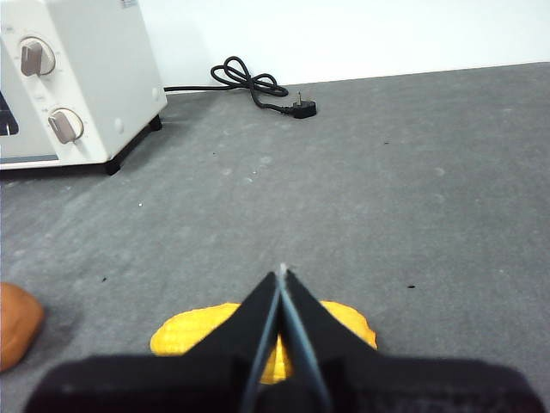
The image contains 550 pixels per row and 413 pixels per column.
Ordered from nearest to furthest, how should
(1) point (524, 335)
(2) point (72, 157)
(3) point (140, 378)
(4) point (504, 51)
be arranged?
(3) point (140, 378)
(1) point (524, 335)
(2) point (72, 157)
(4) point (504, 51)

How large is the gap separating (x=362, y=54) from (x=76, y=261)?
575mm

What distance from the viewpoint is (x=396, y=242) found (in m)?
0.324

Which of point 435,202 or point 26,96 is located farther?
point 26,96

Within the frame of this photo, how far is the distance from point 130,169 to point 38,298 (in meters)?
0.222

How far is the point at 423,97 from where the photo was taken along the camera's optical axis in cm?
59.9

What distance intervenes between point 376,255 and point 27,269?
309 mm

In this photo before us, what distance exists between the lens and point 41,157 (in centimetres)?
47.1

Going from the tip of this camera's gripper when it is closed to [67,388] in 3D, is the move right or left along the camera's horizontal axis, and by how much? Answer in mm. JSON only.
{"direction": "left", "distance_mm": 30}

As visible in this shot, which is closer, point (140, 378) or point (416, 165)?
point (140, 378)

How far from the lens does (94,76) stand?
17.45 inches

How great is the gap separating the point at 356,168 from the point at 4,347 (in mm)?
348

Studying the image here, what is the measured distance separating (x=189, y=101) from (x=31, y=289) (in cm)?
48.0

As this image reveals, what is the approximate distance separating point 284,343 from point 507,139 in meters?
0.443

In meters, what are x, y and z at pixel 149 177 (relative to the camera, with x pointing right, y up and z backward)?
(-0.162, 0.034, -0.478)

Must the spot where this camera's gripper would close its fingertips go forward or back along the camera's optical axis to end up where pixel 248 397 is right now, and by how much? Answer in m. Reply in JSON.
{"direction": "back", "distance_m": 0.048}

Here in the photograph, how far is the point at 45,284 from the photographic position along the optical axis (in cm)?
33.1

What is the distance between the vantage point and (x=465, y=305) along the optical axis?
0.859 ft

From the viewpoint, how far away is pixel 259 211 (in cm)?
38.7

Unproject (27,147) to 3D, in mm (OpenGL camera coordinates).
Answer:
(-303, 69, -464)

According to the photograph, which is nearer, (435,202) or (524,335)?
(524,335)

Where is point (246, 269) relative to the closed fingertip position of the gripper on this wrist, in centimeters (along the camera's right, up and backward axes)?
(-3.0, -2.3, -19.5)

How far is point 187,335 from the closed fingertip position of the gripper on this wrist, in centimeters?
12.4

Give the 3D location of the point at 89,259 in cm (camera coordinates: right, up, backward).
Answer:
(-17.5, -4.9, -35.4)

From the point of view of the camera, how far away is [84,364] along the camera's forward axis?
5.5 cm

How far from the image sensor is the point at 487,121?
0.499m

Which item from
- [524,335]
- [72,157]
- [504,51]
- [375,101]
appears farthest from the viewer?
[504,51]
